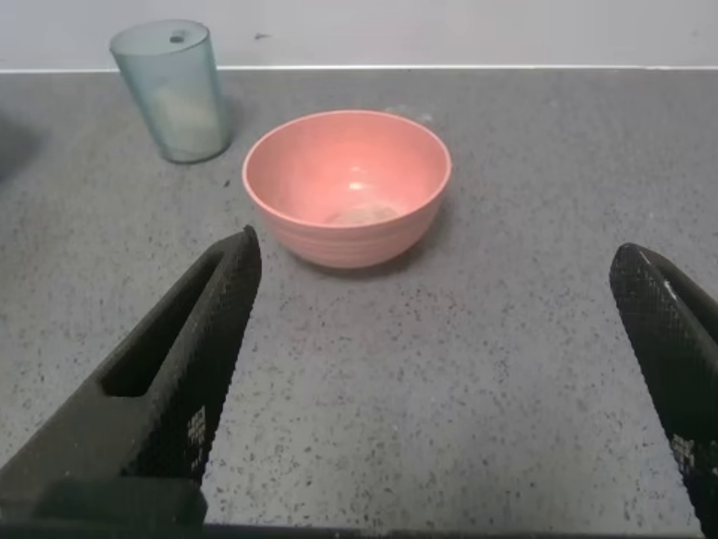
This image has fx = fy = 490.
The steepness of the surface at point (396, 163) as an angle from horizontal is 69°.
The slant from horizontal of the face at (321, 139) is 66°.
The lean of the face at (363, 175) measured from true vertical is 32°.
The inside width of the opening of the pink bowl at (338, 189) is 0.140 m.
